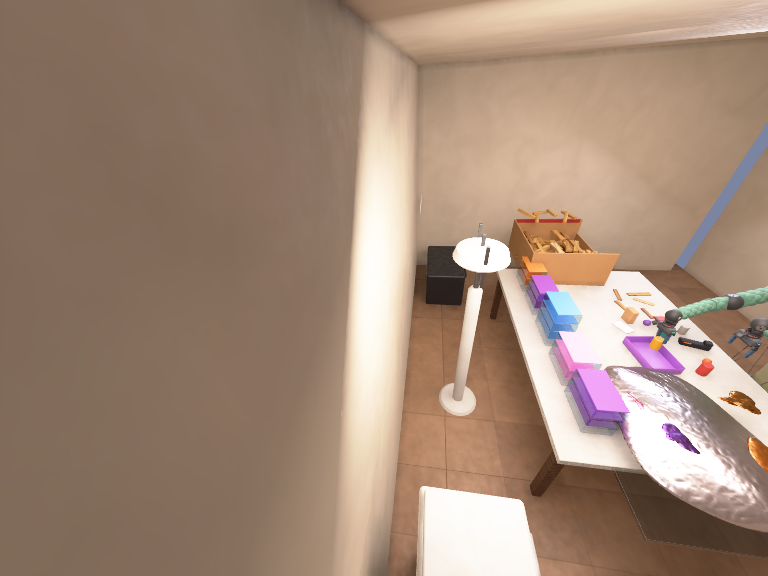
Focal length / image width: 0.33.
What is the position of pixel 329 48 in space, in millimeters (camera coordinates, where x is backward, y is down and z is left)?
(-504, -434, 99)

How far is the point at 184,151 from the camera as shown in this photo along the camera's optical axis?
0.709 ft

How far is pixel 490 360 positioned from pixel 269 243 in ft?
10.489

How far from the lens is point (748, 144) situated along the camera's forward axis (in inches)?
126.88

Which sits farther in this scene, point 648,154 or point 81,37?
point 648,154

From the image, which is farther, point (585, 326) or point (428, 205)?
point (428, 205)

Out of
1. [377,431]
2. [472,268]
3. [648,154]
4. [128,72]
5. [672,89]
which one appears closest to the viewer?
[128,72]

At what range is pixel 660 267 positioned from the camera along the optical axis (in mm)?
4238

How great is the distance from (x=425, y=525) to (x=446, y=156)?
3858 millimetres

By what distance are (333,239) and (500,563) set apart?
1221 millimetres

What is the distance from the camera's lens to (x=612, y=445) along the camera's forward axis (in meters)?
1.684

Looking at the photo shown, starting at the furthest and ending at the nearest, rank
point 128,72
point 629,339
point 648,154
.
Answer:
point 648,154, point 629,339, point 128,72

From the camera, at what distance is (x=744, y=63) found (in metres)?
2.845

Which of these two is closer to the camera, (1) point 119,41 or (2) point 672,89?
(1) point 119,41

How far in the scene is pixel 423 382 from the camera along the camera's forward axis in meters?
2.939

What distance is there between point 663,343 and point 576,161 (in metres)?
2.573

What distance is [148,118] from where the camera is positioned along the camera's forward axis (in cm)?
18.8

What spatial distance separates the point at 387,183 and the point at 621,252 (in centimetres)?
461.8

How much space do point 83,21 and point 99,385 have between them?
20.3 centimetres

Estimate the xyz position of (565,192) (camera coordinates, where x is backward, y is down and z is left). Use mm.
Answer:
(-3805, -1305, -2480)

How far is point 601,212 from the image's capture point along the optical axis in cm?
389.1

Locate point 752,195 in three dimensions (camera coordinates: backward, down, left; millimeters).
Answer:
(-3376, -1121, -4467)

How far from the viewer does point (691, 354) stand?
2169mm
